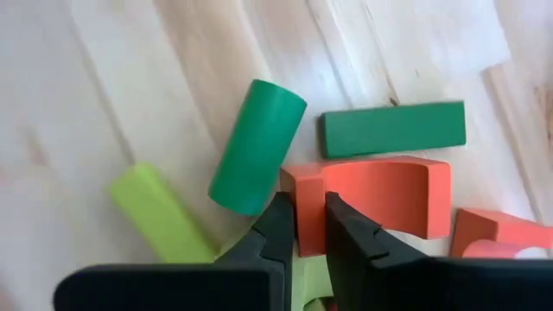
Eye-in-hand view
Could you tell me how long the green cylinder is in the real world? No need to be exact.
60 millimetres
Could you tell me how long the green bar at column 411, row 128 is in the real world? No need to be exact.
74 millimetres
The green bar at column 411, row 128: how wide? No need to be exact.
23 millimetres
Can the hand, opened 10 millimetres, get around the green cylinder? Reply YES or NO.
NO
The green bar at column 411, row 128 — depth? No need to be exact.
142 millimetres
